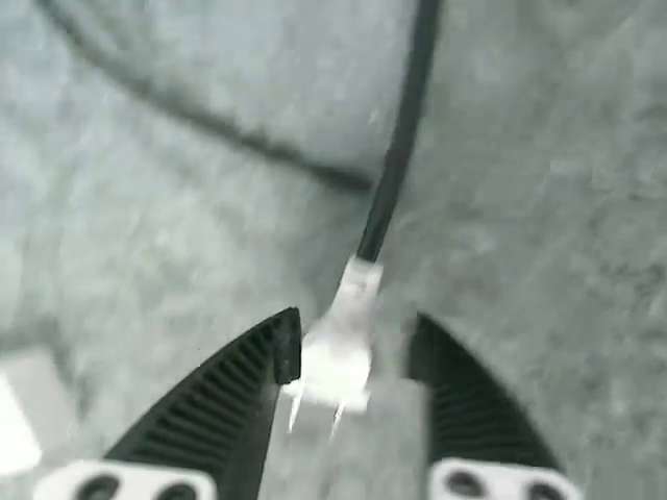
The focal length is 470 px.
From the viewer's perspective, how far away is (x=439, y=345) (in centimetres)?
11.4

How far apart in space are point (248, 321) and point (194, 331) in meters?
0.018

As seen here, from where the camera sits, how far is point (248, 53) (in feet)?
0.412

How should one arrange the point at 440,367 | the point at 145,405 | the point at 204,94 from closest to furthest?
the point at 440,367
the point at 204,94
the point at 145,405

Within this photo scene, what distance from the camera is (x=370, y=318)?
0.441ft

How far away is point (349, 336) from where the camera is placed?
129mm

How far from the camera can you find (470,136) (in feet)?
0.405

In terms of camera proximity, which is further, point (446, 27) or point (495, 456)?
point (446, 27)

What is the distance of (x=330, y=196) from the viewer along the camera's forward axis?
13.0 centimetres

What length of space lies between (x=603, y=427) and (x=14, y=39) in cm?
20.1

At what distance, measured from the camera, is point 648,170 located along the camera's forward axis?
12.0 centimetres

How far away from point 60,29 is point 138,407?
11.5cm

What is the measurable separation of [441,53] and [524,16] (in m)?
0.022

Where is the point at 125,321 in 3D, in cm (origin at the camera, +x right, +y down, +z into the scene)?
(-6.7, 2.2, 14.5)

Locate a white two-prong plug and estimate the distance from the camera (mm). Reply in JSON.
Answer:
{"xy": [339, 359], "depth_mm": 128}

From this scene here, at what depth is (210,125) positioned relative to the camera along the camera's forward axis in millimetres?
131

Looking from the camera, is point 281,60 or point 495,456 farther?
point 281,60

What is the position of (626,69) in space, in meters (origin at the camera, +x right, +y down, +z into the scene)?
(0.070, -0.045, 0.116)
